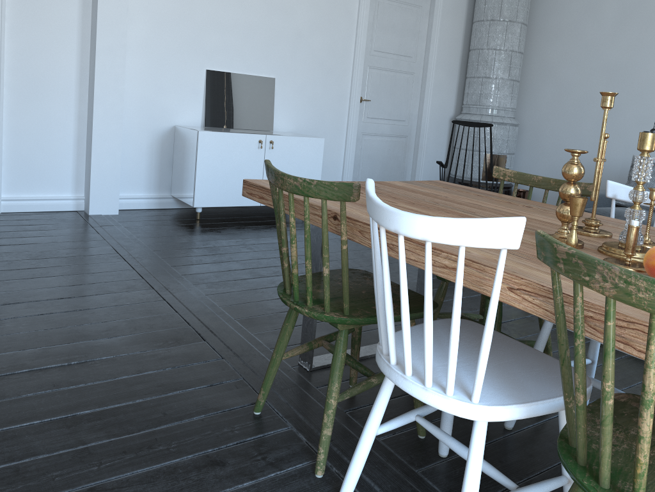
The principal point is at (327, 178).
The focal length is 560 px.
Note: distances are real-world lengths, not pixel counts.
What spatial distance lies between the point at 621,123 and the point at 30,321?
5.47 meters

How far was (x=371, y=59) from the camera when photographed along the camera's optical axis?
238 inches

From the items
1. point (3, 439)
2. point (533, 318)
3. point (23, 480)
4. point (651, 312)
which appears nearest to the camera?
point (651, 312)

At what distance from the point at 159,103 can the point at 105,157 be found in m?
0.68

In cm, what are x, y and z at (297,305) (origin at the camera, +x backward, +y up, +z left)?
(-160, -36, 9)

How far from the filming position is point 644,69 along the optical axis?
549cm

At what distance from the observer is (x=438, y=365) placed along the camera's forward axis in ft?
4.26

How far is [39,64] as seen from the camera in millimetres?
4235

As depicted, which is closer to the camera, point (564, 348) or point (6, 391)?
point (564, 348)

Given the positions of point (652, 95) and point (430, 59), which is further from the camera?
point (430, 59)

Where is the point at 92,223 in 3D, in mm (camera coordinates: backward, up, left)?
(-4163, -328, 1737)

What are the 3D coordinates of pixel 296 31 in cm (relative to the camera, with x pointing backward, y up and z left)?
(-542, 141, 30)

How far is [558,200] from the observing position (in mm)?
2198

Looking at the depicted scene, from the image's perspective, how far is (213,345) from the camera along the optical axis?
90.6 inches

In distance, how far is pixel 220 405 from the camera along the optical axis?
73.4 inches

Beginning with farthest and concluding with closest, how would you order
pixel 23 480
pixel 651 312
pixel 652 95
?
pixel 652 95, pixel 23 480, pixel 651 312

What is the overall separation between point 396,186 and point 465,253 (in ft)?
3.55

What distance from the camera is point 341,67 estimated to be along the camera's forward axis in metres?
5.78

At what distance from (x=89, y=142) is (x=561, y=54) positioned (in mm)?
4923

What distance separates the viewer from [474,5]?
22.0 ft

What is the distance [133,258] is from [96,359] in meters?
1.34

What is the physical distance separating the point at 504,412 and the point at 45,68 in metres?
4.20

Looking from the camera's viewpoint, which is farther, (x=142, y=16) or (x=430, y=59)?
(x=430, y=59)
